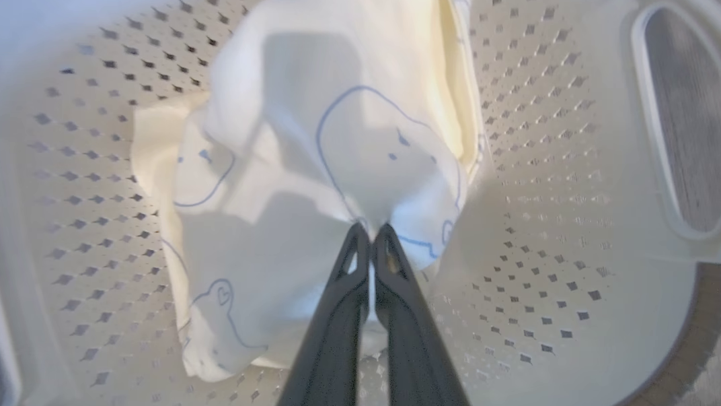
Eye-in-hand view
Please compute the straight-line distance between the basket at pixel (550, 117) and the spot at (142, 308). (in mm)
265

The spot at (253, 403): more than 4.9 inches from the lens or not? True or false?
true

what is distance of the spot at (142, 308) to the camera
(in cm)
21.0

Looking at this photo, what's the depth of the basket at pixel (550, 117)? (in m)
0.171

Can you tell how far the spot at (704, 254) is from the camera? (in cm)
11.4

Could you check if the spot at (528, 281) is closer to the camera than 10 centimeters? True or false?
false

